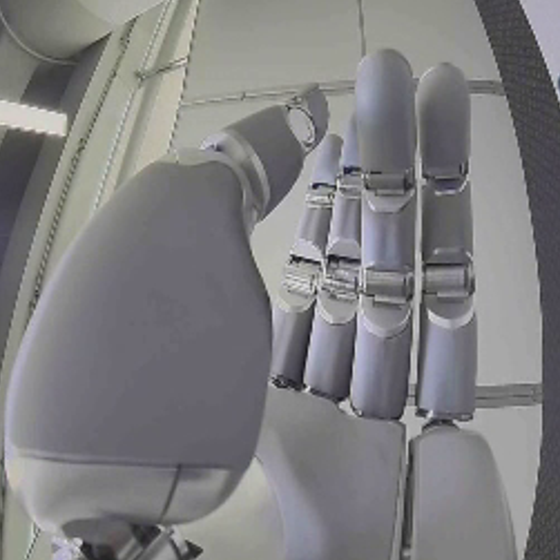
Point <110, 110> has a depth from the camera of 149.0 centimetres.
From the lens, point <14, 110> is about 82.3 centimetres away.
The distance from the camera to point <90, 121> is 137.5 centimetres.
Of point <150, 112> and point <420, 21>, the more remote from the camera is point <150, 112>.
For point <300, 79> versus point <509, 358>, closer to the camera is point <509, 358>.
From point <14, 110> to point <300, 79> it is 116.5 centimetres.
